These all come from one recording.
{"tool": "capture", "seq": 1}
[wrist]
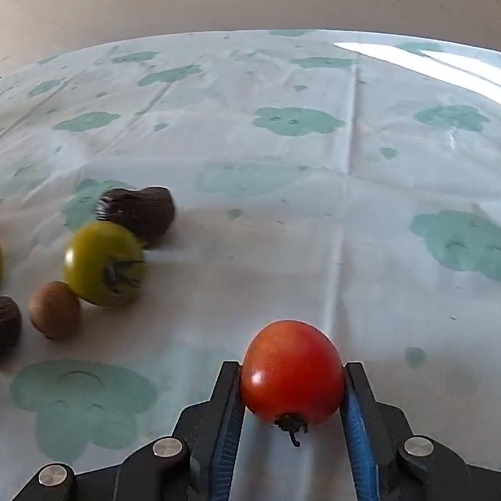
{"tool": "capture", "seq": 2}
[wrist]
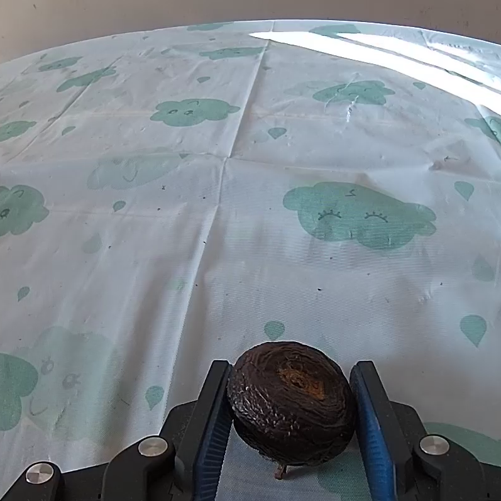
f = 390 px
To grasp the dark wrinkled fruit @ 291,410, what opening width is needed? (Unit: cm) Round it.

The real-world width of the dark wrinkled fruit @ 291,410 is close to 3 centimeters.

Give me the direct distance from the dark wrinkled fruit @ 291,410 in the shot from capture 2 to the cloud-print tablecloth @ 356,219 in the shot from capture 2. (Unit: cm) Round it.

The 3D distance between the dark wrinkled fruit @ 291,410 in the shot from capture 2 and the cloud-print tablecloth @ 356,219 in the shot from capture 2 comes to 11 centimeters.

